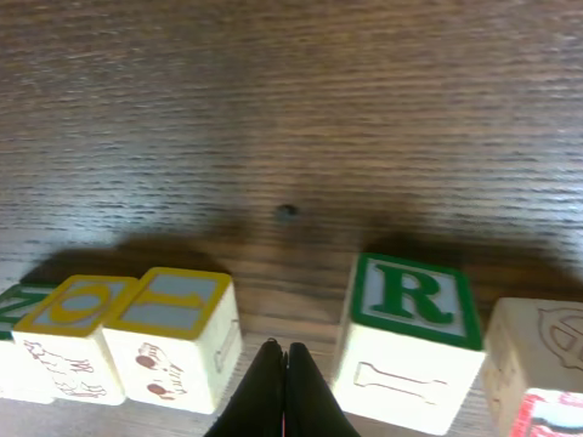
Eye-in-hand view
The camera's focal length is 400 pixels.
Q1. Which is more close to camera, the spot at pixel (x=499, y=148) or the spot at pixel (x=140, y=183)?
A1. the spot at pixel (x=499, y=148)

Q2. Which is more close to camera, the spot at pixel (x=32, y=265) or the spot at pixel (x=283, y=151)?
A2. the spot at pixel (x=283, y=151)

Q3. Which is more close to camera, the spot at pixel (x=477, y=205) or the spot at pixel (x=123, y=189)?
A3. the spot at pixel (x=477, y=205)

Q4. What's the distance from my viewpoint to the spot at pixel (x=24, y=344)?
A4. about 11.9 cm

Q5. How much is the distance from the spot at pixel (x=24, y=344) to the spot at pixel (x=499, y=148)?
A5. about 14.4 cm

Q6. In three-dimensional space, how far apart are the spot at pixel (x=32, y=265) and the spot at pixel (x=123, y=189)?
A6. about 6.0 cm

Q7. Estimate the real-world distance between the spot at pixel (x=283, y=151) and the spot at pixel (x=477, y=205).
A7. about 5.1 cm

